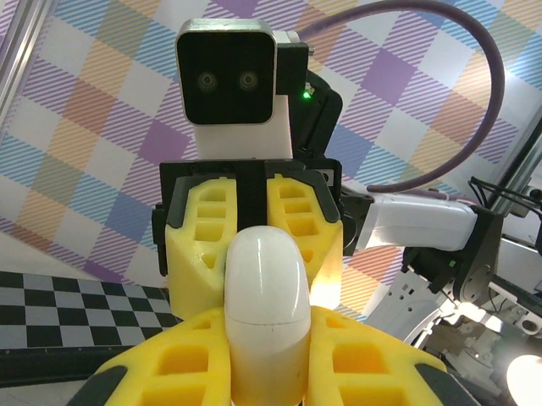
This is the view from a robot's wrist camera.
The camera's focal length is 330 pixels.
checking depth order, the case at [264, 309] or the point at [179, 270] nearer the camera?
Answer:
the case at [264, 309]
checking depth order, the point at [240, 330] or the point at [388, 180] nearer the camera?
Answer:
the point at [240, 330]
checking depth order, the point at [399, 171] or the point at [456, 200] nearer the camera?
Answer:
the point at [456, 200]
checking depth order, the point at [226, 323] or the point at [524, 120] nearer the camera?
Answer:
the point at [226, 323]
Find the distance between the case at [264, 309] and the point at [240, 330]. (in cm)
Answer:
About 0.7 cm.
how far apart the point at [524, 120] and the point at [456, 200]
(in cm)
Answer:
It's about 48.5 cm.
